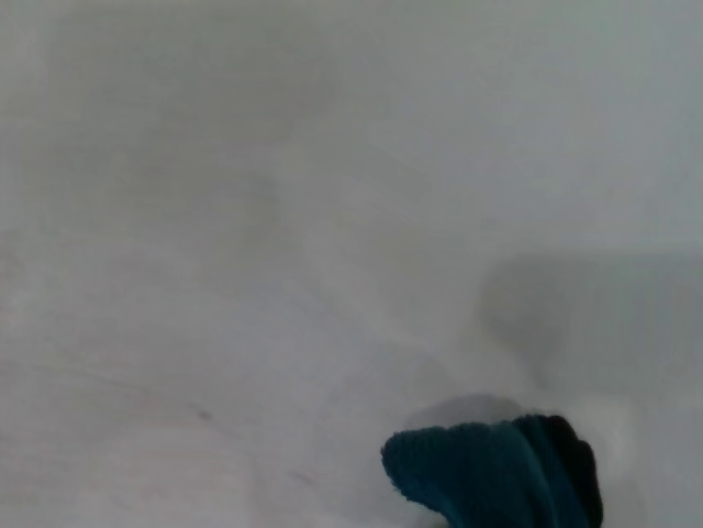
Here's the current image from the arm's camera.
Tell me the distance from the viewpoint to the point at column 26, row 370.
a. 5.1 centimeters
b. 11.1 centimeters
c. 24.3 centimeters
c
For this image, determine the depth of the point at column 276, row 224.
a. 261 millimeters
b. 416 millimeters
a
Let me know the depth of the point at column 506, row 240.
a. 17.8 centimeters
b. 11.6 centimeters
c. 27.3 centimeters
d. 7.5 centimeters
c
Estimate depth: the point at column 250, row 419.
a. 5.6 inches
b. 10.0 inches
b
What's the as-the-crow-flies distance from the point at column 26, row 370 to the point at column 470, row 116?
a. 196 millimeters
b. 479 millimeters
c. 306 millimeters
a
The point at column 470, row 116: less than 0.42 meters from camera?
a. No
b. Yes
b
